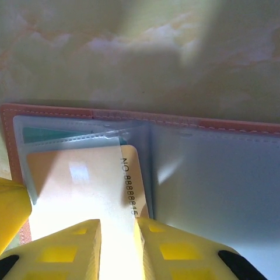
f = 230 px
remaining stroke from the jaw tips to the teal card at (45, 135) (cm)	3.4
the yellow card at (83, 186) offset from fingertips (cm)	left: 1.6, up: 0.6 and forward: 2.0
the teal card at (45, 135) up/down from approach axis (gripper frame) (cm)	up: 2.7
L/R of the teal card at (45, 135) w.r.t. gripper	left
